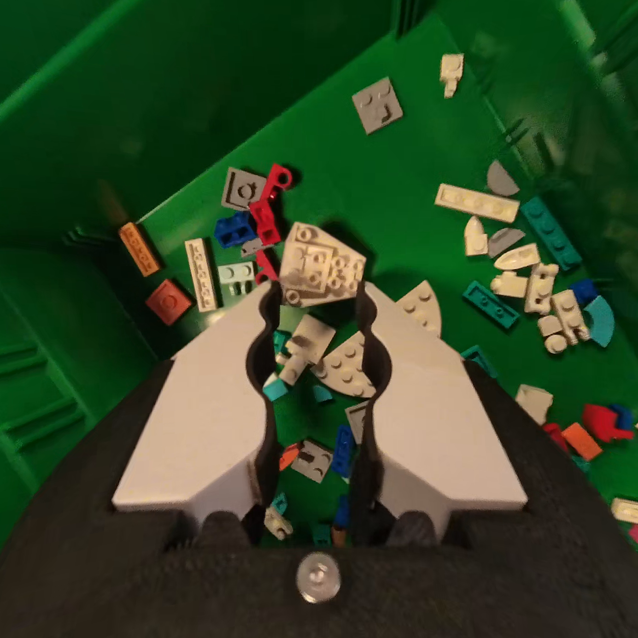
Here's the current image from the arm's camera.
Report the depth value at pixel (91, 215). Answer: 15.1 cm
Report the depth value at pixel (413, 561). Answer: 5.1 cm
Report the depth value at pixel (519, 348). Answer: 15.9 cm
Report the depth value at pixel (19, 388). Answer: 11.8 cm
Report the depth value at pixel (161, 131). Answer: 13.1 cm
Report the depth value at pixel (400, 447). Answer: 7.2 cm
